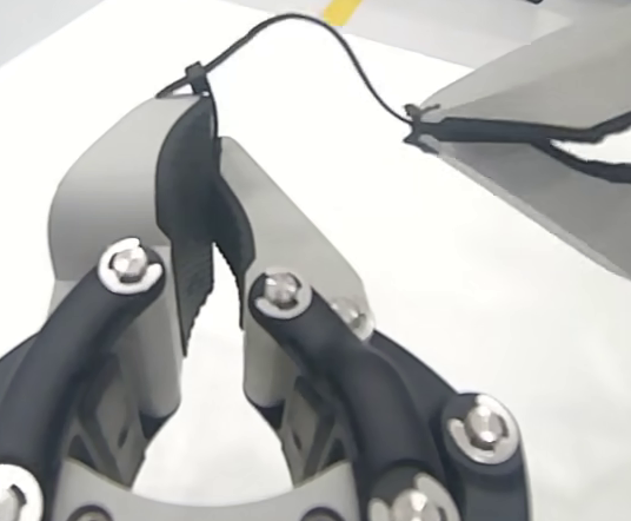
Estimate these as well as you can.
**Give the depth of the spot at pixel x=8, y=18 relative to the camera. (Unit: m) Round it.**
1.71 meters

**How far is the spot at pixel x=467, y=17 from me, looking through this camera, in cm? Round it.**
204 centimeters

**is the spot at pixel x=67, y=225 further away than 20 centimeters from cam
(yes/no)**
No

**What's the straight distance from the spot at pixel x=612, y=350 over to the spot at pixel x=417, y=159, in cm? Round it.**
20 centimeters

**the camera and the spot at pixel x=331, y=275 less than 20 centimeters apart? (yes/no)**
Yes

